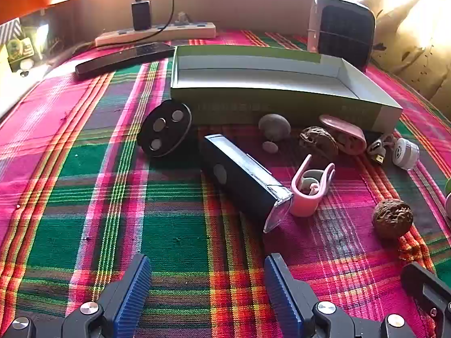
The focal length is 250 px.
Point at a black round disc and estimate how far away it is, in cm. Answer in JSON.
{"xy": [165, 128], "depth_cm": 17.2}
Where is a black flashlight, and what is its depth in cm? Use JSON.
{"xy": [243, 181], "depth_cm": 13.4}
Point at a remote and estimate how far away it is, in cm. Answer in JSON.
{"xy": [124, 60], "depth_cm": 31.4}
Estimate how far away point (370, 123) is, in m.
0.207
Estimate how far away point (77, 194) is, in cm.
15.8
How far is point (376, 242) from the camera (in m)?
0.133
